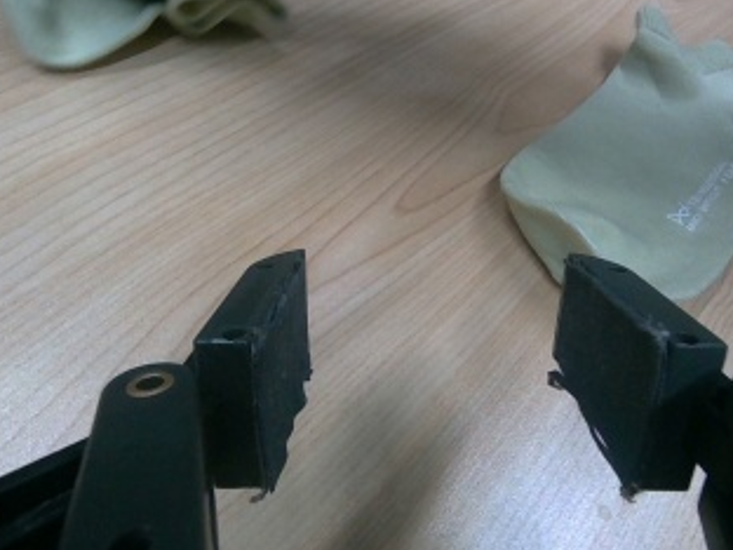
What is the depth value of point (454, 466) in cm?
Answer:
12.2 centimetres
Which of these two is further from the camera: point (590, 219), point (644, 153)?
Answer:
point (644, 153)
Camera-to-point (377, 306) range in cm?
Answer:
14.3 centimetres
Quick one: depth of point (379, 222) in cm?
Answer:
15.9 centimetres
